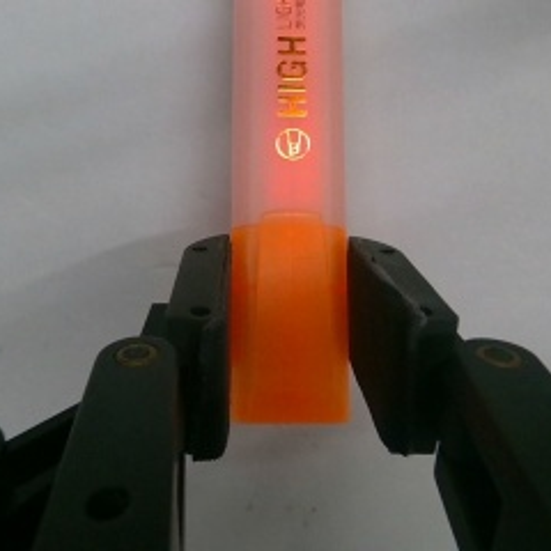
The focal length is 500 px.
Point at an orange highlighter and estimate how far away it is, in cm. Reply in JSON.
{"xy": [290, 361], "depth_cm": 9.1}
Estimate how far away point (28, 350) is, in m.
0.11
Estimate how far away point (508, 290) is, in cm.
13.2
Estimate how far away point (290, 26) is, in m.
0.10
